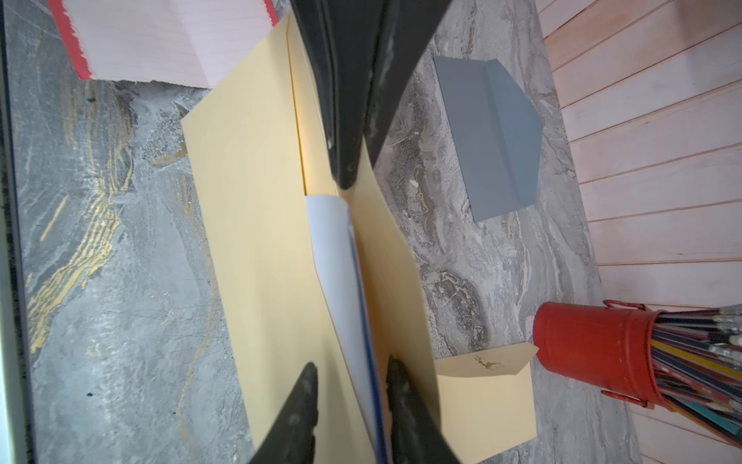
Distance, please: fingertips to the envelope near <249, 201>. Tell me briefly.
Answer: The envelope near <249, 201> sits 4.3 in from the gripper's fingertips.
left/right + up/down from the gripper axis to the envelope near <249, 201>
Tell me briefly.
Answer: Move the gripper 2.5 in left and 1.3 in up.
